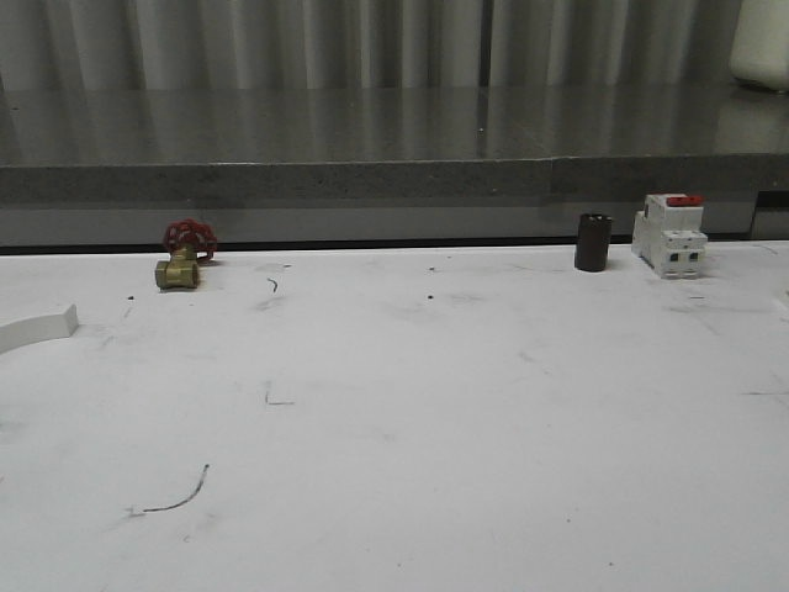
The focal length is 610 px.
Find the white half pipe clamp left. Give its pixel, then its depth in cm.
(15, 334), 46.9 cm
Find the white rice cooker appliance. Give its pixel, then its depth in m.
(760, 52), 1.013 m
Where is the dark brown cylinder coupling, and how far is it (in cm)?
(592, 244), 57.8 cm
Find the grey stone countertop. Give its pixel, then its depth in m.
(61, 147), 1.282 m
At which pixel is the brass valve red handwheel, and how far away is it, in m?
(191, 244), 0.602 m
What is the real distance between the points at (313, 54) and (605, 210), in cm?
75.9
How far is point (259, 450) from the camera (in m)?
0.362
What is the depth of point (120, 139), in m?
1.268
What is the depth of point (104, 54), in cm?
119.9
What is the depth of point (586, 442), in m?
0.364
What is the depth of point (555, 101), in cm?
122.0
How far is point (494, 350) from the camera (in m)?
0.462
